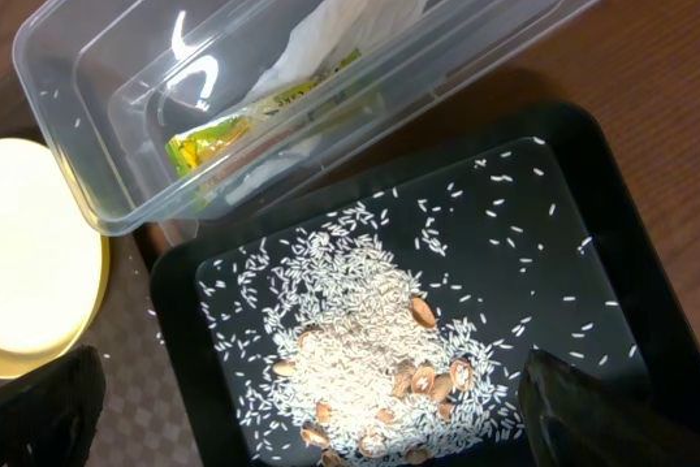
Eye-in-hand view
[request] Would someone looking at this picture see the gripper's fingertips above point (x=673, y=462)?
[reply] Yes
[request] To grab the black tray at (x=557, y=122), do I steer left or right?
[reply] Right
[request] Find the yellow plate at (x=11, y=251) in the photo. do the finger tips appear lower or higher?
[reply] Lower
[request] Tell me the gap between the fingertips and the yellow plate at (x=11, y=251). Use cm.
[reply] 34.9cm
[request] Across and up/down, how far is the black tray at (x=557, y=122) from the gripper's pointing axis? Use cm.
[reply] Right by 13.4cm, up by 3.1cm
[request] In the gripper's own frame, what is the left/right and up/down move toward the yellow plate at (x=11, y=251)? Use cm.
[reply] Left by 24.4cm, down by 8.8cm
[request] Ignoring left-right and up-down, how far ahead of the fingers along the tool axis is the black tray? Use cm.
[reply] 15.8cm
